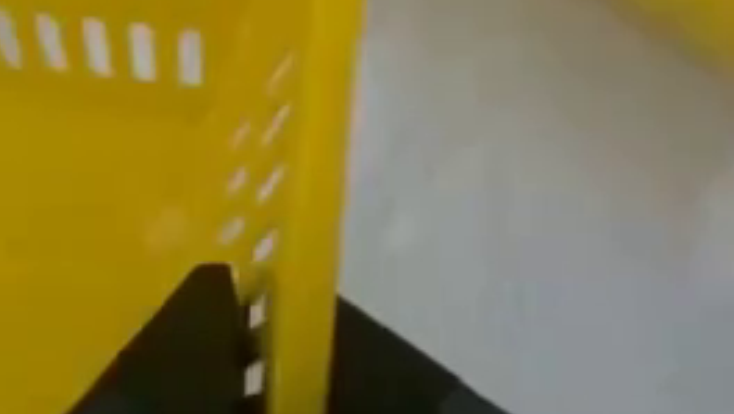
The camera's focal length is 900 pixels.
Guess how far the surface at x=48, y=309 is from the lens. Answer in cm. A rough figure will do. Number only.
15

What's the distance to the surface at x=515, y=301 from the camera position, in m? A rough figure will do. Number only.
0.21

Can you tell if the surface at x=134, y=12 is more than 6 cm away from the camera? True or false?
true

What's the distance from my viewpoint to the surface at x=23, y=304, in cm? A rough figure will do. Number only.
15

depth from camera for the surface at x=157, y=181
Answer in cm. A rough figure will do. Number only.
16

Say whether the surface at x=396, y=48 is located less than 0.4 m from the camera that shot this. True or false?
true

